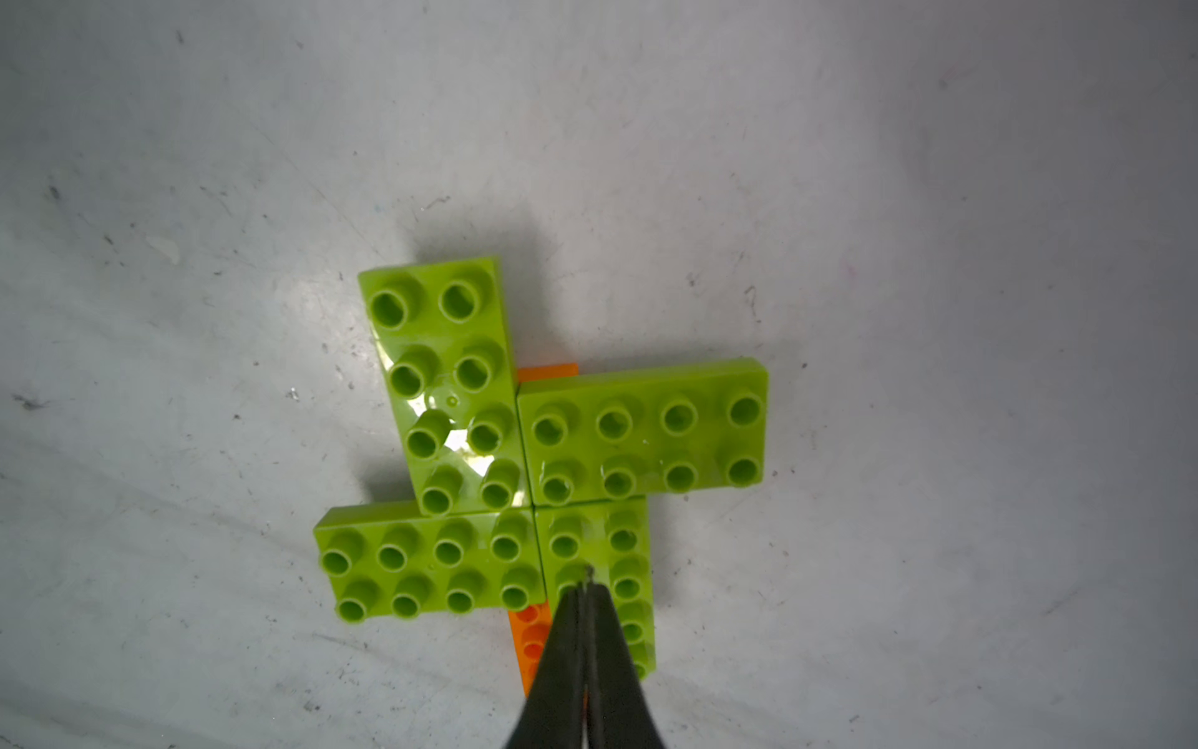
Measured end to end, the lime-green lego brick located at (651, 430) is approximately 0.06 metres.
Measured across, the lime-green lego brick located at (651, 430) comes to 0.03 metres.
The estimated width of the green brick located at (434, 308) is 0.03 metres.
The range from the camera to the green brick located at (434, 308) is 0.10 metres.
